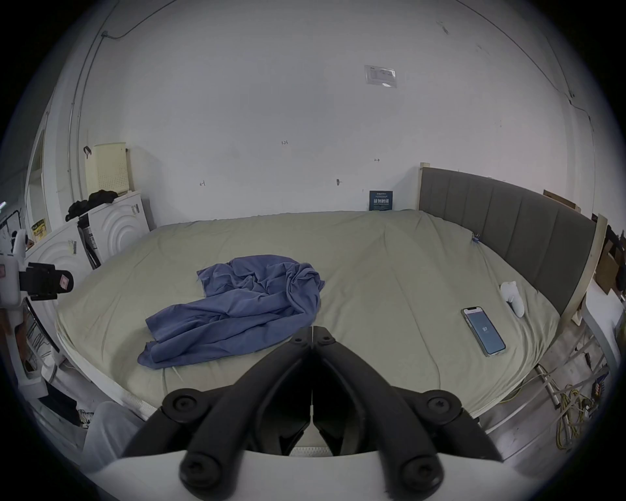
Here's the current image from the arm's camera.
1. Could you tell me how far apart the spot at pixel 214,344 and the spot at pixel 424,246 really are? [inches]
roughly 28.3 in
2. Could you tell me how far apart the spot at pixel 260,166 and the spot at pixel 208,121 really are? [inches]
roughly 21.3 in
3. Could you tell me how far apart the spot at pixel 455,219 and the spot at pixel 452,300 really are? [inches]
roughly 23.3 in
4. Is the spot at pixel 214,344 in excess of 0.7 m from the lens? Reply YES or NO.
NO
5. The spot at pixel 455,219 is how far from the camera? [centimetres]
That's 75.0 cm.
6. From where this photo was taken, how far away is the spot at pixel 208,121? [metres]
Roughly 0.948 m from the viewpoint.
